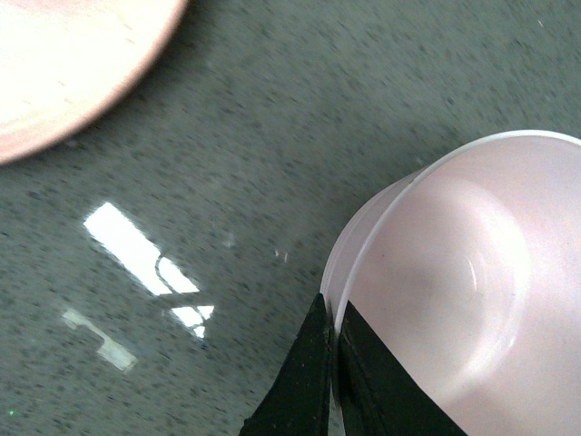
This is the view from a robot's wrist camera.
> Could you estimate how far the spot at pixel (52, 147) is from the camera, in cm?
15.9 centimetres
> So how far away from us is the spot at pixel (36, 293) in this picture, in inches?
6.2 inches
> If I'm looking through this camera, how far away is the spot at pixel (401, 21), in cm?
17.9 centimetres
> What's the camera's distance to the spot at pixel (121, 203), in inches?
6.4 inches
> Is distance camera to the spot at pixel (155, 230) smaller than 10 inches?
yes
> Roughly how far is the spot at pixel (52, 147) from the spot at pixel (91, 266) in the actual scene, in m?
0.056 metres
